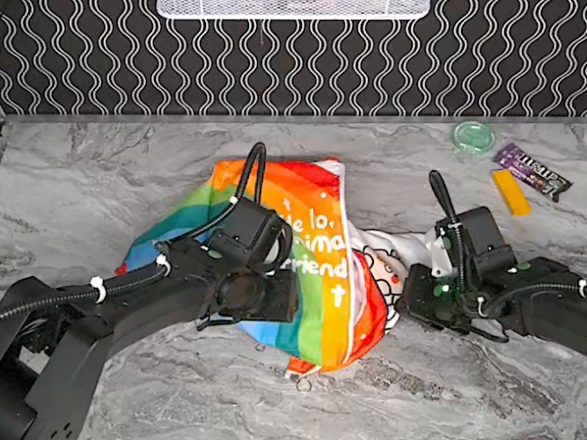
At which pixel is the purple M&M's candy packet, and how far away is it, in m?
(527, 167), 1.134 m
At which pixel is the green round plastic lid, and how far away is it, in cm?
(472, 135), 118.2 cm
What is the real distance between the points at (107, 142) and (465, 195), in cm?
64.4
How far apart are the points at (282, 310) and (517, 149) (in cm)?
58.3
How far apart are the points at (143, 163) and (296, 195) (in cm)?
33.2
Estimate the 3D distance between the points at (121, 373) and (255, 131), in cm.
50.1
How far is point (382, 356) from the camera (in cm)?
93.4
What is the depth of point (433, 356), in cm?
93.2
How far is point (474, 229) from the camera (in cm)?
73.4
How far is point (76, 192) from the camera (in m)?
1.124
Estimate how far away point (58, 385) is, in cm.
47.9
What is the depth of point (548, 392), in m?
0.901
